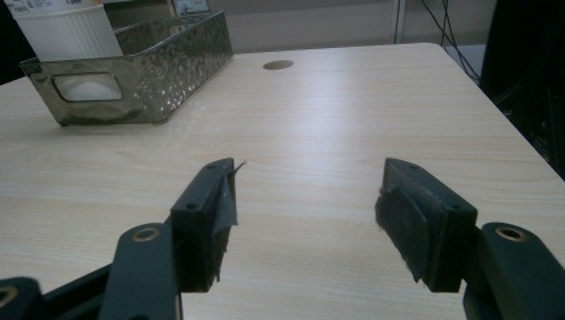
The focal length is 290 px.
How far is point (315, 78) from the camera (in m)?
0.410
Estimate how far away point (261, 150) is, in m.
0.271
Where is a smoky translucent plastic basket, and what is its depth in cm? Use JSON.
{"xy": [129, 88], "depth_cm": 31.8}
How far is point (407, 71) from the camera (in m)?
0.394
